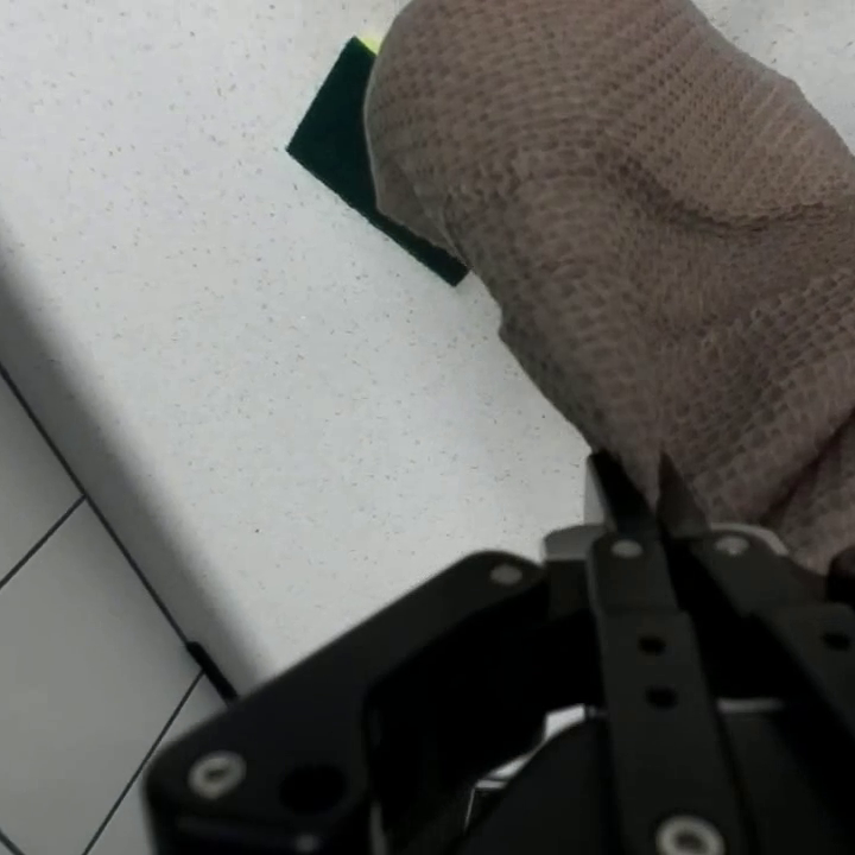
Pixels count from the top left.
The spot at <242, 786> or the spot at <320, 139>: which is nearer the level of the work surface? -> the spot at <320, 139>
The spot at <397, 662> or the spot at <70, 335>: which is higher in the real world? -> the spot at <397, 662>
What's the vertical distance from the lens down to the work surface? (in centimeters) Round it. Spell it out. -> forty-one centimetres
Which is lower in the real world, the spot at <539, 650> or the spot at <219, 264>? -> the spot at <219, 264>
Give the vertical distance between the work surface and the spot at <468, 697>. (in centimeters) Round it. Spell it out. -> thirty-four centimetres
